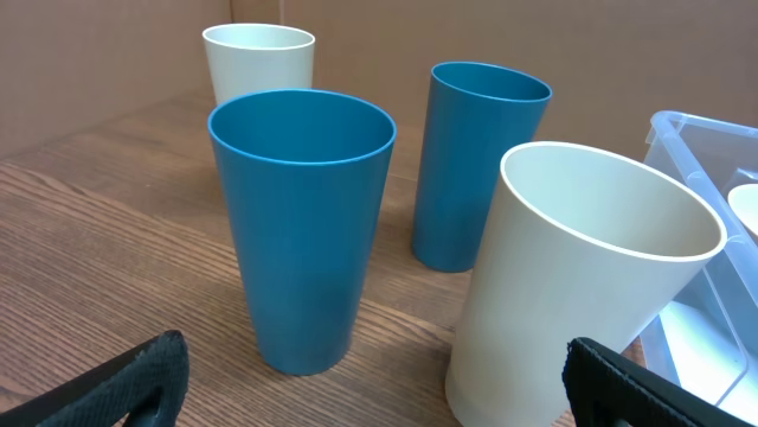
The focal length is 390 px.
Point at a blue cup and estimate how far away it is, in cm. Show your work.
Position in the image: (303, 140)
Edge pixels: (293, 89), (349, 340)
Size in pixels = √((349 - 293)² + (340 - 89)²) = 257 px
Real size ≈ 16.4 cm
Distance = focal length · real size / size in pixels = 390 · 16.4 / 257 = 24.9 cm
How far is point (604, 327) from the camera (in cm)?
15.2
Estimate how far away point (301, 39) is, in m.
0.342
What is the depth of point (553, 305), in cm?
15.5
